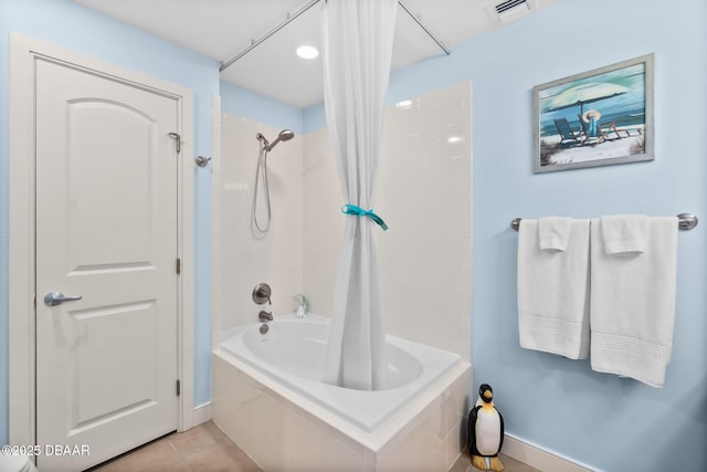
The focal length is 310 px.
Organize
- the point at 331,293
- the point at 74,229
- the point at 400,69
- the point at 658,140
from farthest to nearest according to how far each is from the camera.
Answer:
the point at 331,293, the point at 400,69, the point at 74,229, the point at 658,140

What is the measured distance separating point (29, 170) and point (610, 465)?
295 centimetres

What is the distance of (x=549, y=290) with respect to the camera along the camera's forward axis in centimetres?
148

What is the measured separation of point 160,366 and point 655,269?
2492 millimetres

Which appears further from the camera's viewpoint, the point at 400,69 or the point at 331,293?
the point at 331,293

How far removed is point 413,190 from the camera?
2004 mm

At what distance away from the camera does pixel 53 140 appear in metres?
1.45

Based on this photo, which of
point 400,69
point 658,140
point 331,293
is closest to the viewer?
point 658,140

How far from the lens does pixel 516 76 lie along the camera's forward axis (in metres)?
1.64

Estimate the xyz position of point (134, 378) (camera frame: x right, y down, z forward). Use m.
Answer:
(-1.22, 0.79, 1.69)

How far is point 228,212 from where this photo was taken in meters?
2.34

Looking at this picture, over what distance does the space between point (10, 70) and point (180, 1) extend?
0.81m

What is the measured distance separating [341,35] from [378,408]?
65.2 inches

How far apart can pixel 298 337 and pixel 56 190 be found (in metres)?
1.75

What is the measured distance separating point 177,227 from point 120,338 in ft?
2.20

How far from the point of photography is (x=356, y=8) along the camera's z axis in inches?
54.7

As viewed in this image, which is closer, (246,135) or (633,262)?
(633,262)

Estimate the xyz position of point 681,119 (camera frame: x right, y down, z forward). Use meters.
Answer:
(1.33, -0.47, 1.24)

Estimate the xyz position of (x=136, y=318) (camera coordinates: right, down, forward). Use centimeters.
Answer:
(-121, 46, 170)

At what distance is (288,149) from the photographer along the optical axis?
2721 millimetres

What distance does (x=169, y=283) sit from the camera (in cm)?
182

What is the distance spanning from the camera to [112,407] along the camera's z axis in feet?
5.33

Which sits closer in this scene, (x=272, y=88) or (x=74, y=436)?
(x=74, y=436)
